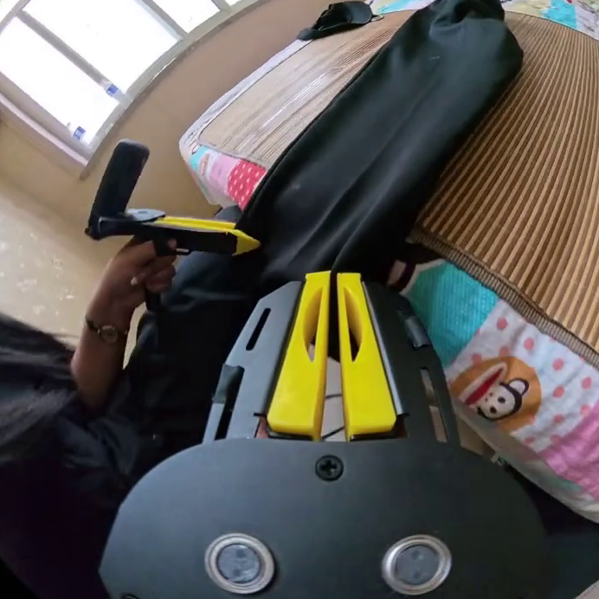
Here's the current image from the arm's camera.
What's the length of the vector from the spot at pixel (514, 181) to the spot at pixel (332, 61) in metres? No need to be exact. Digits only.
0.52

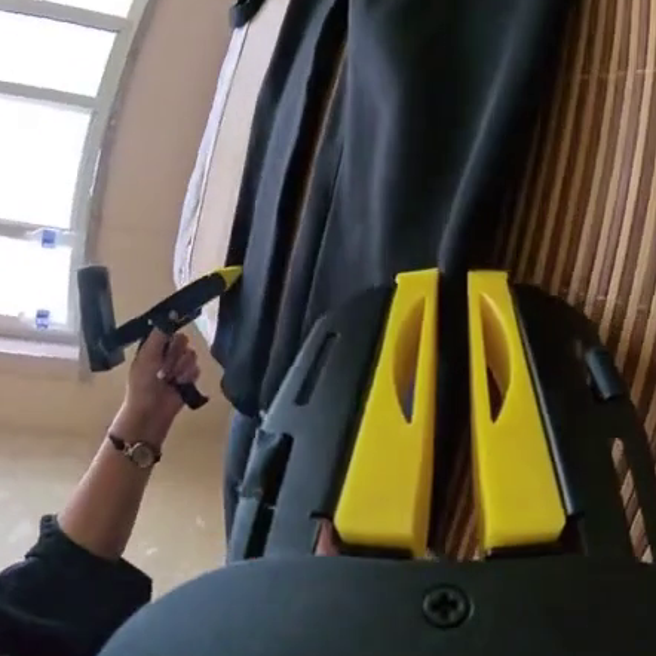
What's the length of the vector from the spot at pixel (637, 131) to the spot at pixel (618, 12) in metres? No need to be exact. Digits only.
0.05

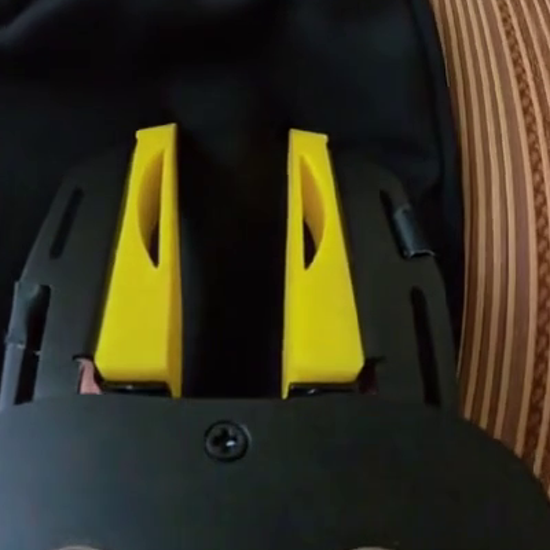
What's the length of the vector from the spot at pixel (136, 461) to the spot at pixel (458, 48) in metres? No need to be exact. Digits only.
0.21

